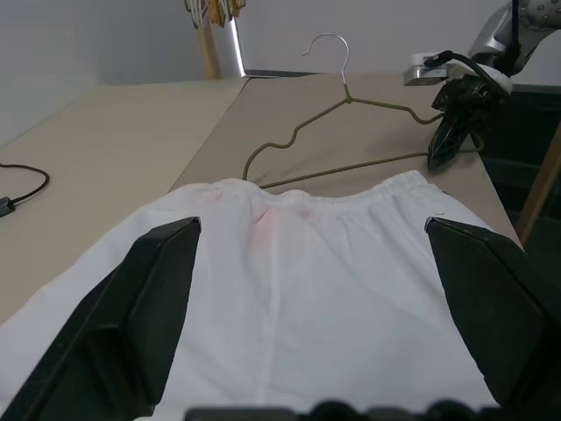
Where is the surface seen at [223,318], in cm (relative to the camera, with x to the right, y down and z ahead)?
(-4.3, 8.4, 26.9)

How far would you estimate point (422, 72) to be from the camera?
0.383m

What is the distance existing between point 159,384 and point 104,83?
3.135 feet

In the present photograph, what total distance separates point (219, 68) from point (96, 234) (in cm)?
54.0

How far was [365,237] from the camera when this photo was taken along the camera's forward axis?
0.323 m

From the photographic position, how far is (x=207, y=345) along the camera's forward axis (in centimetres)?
25.5

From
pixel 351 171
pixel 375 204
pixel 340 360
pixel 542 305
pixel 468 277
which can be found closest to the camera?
pixel 542 305

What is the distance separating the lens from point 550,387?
61 millimetres

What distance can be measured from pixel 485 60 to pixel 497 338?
0.431 metres

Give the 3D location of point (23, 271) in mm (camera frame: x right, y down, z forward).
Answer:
(-273, 64, 362)

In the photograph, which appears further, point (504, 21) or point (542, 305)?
point (504, 21)

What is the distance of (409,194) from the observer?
34.2cm

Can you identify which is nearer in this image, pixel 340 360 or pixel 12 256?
pixel 340 360

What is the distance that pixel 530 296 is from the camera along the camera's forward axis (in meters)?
0.063

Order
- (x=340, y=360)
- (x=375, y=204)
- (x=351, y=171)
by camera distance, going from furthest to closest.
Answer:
1. (x=351, y=171)
2. (x=375, y=204)
3. (x=340, y=360)

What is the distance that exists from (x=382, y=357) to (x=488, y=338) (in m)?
0.181

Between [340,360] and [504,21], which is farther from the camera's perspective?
[504,21]

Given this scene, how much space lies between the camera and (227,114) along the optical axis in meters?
0.628

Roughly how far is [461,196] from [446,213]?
0.257 feet

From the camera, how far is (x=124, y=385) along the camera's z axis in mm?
65

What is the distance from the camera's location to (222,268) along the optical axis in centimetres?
30.5

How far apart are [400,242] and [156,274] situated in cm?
27.7

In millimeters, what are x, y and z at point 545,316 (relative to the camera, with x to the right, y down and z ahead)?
(48, 19, 60)
